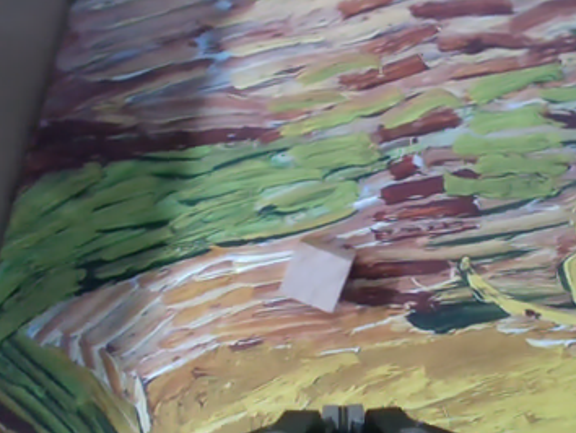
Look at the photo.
[INFO] the small tan cube grasp width: 3 centimeters
[INFO] the small tan cube z distance from camera: 38 centimeters
